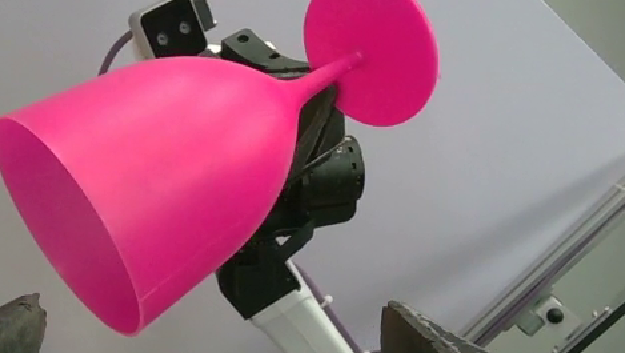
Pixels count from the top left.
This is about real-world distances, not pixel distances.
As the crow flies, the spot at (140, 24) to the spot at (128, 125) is 10 in.
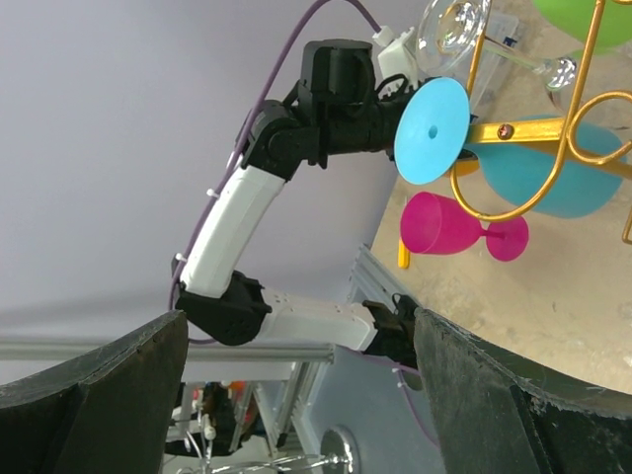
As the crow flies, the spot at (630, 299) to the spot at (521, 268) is 6 in.
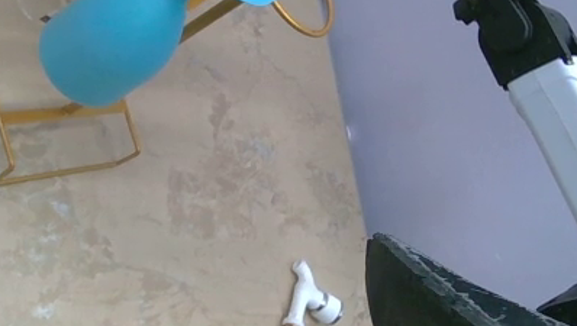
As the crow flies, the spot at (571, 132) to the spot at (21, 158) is 19 in.
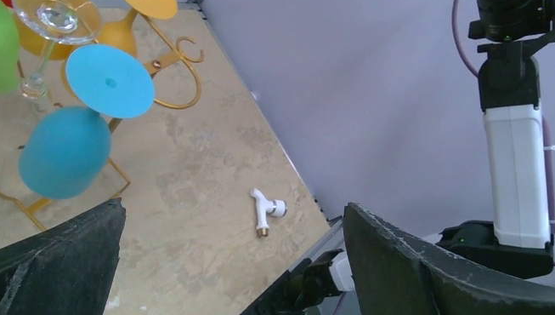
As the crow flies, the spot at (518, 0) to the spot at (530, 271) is 12 in.
